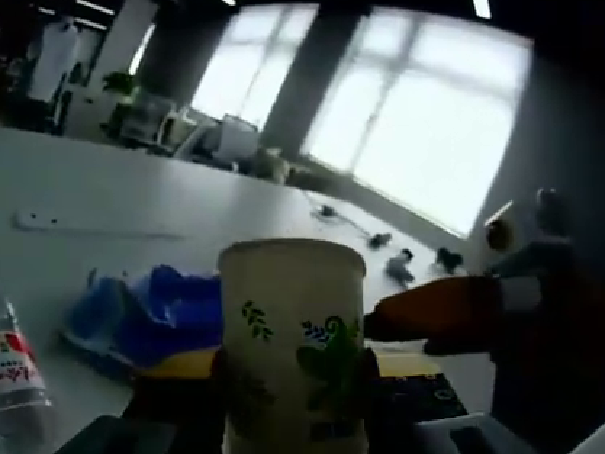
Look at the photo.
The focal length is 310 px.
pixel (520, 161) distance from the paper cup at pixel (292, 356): 250 cm
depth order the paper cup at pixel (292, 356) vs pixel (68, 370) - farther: Pixel (68, 370)
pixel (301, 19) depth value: 308 cm
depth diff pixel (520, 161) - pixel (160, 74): -294 cm
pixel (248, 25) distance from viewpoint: 359 cm
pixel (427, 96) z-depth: 231 cm
